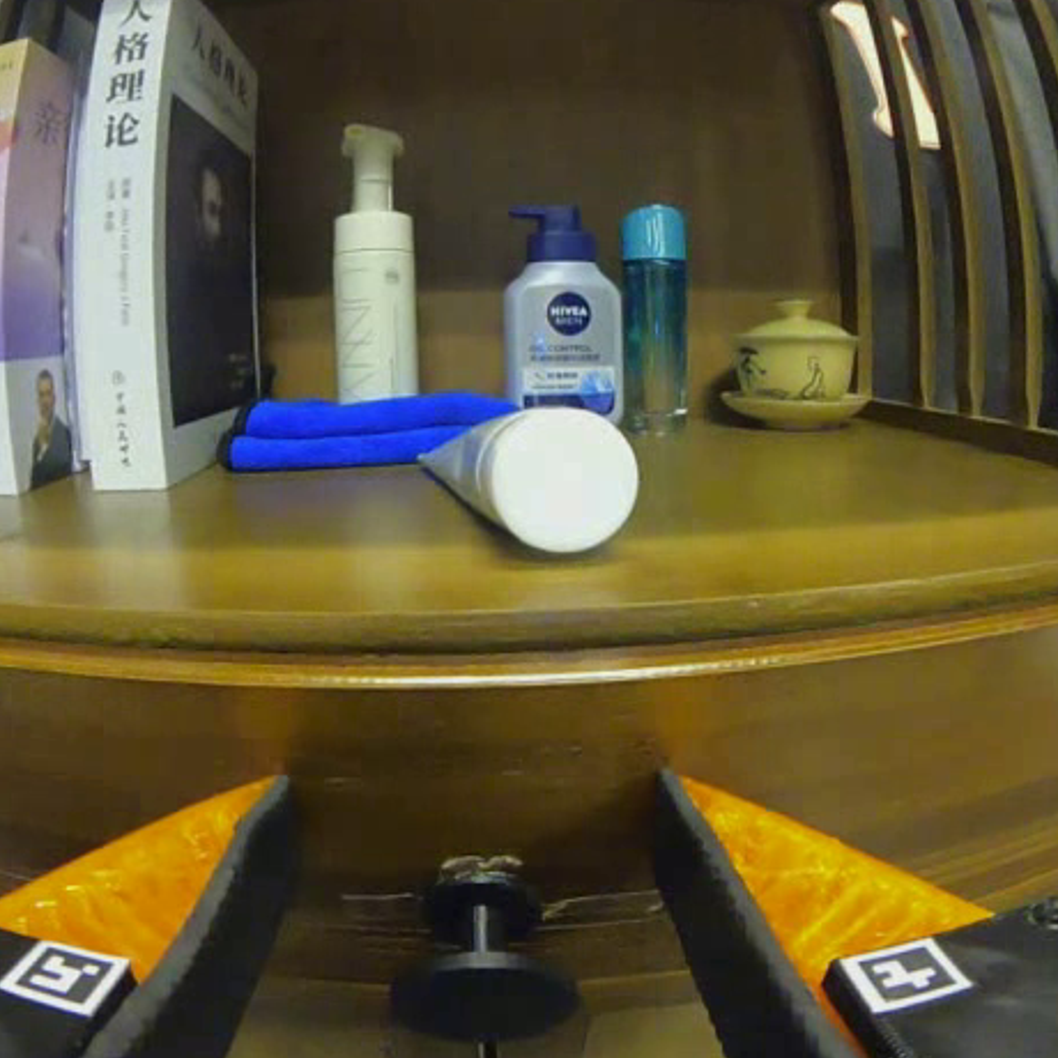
Query: Any idea how wide the white tube located at (537, 465) is? Tell me briefly.
Result: 46 millimetres
Query: Determine the distance from the white pump bottle located at (373, 304) to the small pot located at (794, 355). Answer in a sentence.
Result: I get 238 millimetres.
